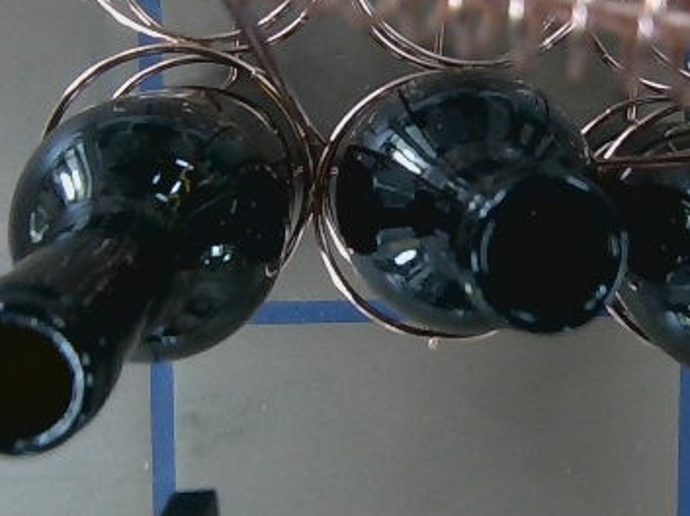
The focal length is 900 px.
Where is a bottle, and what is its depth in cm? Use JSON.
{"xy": [470, 215], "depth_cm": 15.1}
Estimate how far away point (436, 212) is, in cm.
21.6
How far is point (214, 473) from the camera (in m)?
0.404
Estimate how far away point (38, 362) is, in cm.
14.3
